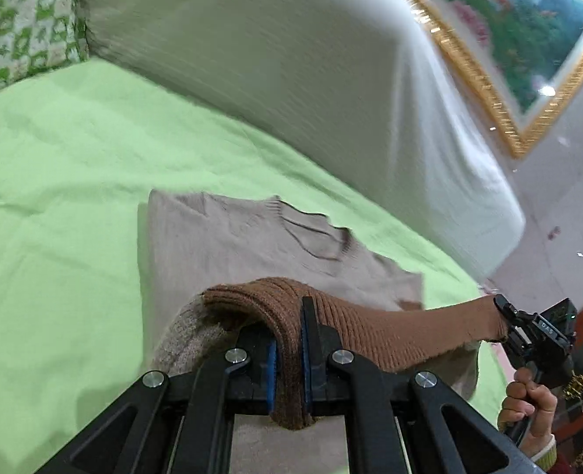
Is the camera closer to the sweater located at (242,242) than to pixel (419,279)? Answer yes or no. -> Yes.
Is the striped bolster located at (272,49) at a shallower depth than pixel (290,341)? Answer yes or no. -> No.
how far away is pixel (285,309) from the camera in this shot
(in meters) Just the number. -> 0.101
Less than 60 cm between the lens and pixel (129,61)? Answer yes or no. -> Yes.
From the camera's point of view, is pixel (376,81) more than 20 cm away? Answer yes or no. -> Yes.
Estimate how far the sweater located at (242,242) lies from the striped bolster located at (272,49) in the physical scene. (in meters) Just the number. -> 0.290
